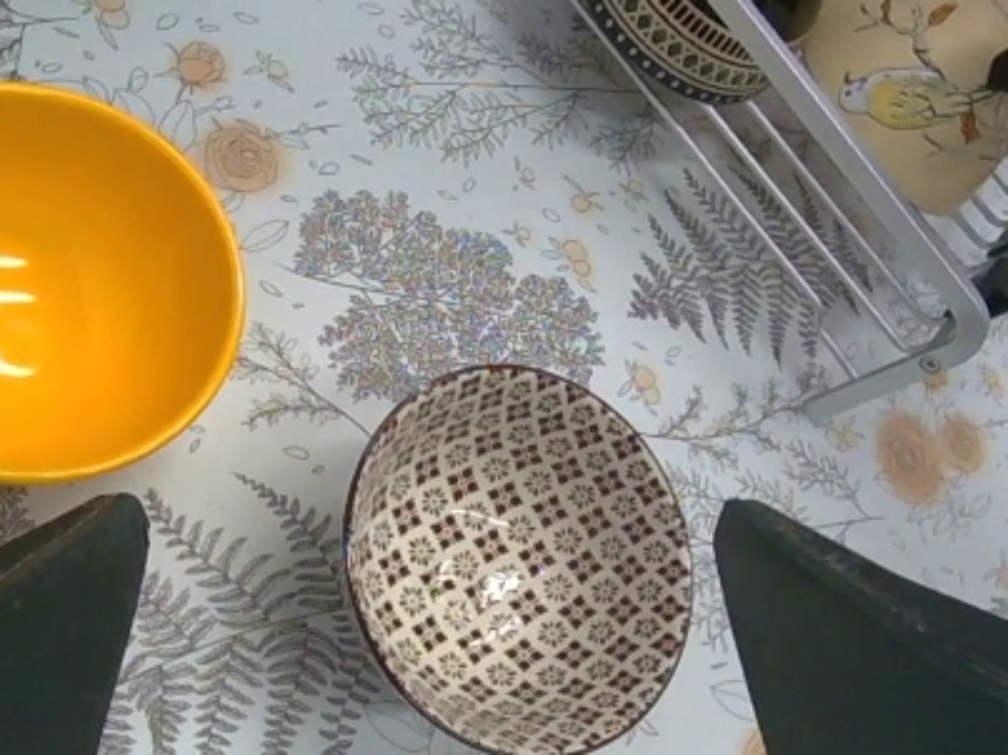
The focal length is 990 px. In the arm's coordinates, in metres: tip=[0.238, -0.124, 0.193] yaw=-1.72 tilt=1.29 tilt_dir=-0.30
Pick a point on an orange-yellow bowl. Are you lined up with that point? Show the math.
Orange-yellow bowl: at (11, 268)
Where the gripper would land if it went straight down: (172, 653)
Offset right in the image: about -0.063 m
Offset up in the image: about 0.103 m
Image right, in the arm's axes = (cos(yaw), sin(yaw)) = (cos(-1.72), sin(-1.72)) = (-0.149, -0.989)
Image up, in the arm's axes = (-sin(yaw), cos(yaw)) = (0.989, -0.149)
Move = offset right * image right + offset up * image up = -0.063 * (-0.149, -0.989) + 0.103 * (0.989, -0.149) = (0.111, 0.047) m
Goal = tip + move = (0.238, -0.124) + (0.111, 0.047) = (0.349, -0.077) m
Length of the move = sqrt(0.111^2 + 0.047^2) = 0.121 m
Lined up (within 0.02 m)? 0.121 >= 0.02, so no
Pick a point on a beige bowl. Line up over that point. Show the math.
Beige bowl: at (904, 46)
Where the gripper would land if it went straight down: (172, 653)
Offset right in the image: about 0.241 m
Offset up in the image: about 0.240 m
Image right, in the arm's axes = (cos(yaw), sin(yaw)) = (cos(-1.72), sin(-1.72)) = (-0.149, -0.989)
Image up, in the arm's axes = (-sin(yaw), cos(yaw)) = (0.989, -0.149)
Move = offset right * image right + offset up * image up = 0.241 * (-0.149, -0.989) + 0.240 * (0.989, -0.149) = (0.201, -0.274) m
Goal = tip + move = (0.238, -0.124) + (0.201, -0.274) = (0.439, -0.398) m
Length of the move = sqrt(0.201^2 + (-0.274)^2) = 0.340 m
Lined up before the move (within 0.02 m)? 0.340 >= 0.02, so no
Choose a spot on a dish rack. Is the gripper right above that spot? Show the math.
Dish rack: at (871, 268)
Where the gripper would land if it went straight down: (172, 653)
Offset right in the image: about 0.322 m
Offset up in the image: about 0.206 m
Image right, in the arm's axes = (cos(yaw), sin(yaw)) = (cos(-1.72), sin(-1.72)) = (-0.149, -0.989)
Image up, in the arm's axes = (-sin(yaw), cos(yaw)) = (0.989, -0.149)
Move = offset right * image right + offset up * image up = 0.322 * (-0.149, -0.989) + 0.206 * (0.989, -0.149) = (0.156, -0.349) m
Goal = tip + move = (0.238, -0.124) + (0.156, -0.349) = (0.394, -0.473) m
Length of the move = sqrt(0.156^2 + (-0.349)^2) = 0.382 m
Lined up (within 0.02 m)? 0.382 >= 0.02, so no
